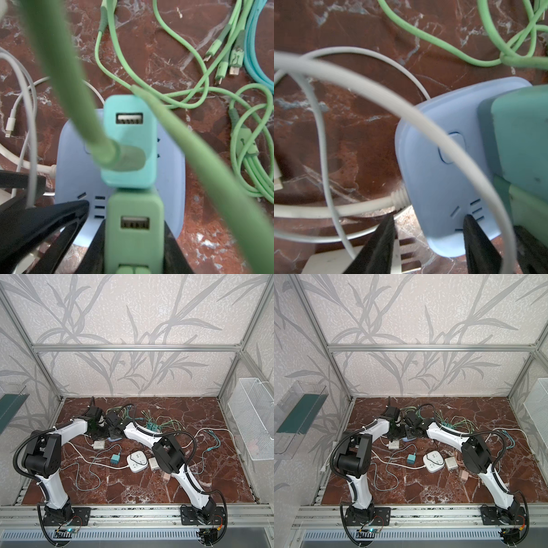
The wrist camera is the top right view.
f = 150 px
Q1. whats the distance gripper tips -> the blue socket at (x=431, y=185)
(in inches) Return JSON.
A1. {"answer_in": 1.1}

